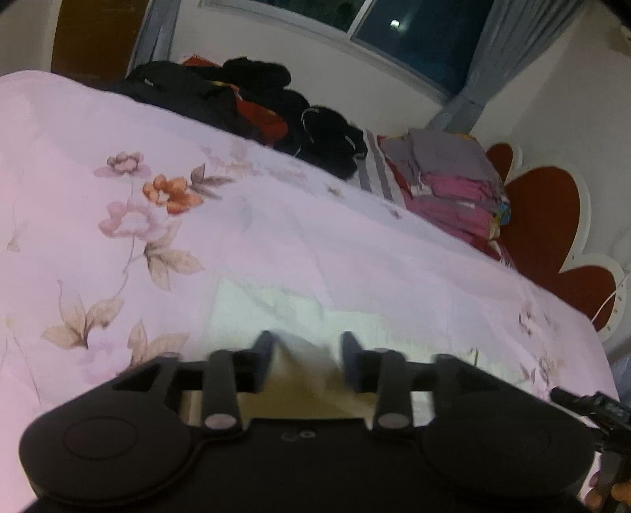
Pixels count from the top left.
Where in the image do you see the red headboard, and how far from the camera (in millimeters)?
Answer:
544,220, 1080 millimeters
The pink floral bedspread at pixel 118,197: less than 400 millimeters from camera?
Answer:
yes
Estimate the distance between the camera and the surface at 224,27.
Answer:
1207 millimeters
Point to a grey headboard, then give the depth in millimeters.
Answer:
no grey headboard in this image
